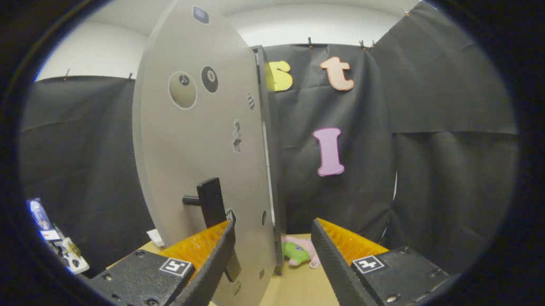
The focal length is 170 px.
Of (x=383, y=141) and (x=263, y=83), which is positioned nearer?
(x=263, y=83)

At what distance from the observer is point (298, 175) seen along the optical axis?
1031 mm

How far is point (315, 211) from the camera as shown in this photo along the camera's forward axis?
40.12 inches

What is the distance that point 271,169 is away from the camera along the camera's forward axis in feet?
1.565

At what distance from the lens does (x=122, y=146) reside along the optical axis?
0.922 meters

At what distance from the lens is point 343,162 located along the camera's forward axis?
0.975 meters

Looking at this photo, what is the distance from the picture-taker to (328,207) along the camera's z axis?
1.004 m

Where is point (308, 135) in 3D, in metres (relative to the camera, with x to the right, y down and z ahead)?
(0.221, -0.119, 1.011)

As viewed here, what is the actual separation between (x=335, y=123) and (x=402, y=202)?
28.23 inches

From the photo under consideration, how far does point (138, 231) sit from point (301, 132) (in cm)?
155.9

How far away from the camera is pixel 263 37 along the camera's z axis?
1.048 m

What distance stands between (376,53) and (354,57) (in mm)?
183

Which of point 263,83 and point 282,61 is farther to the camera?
point 282,61

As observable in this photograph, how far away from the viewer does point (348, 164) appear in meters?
0.970

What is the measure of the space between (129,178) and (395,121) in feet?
6.285

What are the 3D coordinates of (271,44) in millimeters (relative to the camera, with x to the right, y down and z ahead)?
(6, -955, 1037)
